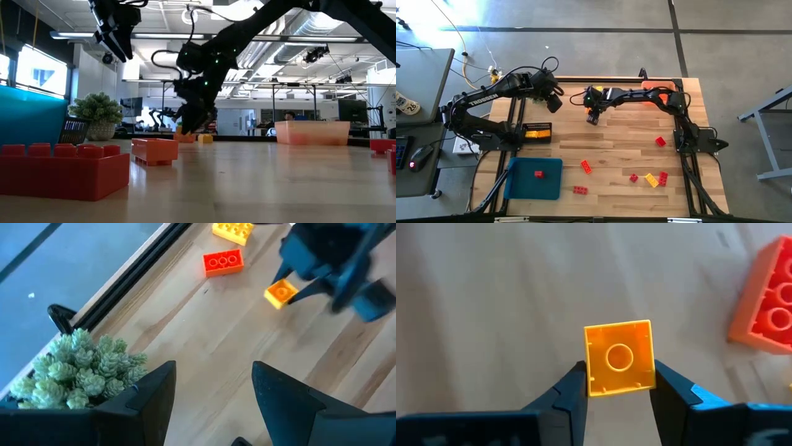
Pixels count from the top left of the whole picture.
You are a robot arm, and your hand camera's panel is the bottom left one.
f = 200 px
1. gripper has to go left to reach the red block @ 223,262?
no
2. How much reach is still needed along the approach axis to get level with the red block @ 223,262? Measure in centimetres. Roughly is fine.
27 centimetres more.
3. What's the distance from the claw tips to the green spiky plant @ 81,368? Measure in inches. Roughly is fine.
The fingertips are 7 inches from the green spiky plant @ 81,368.
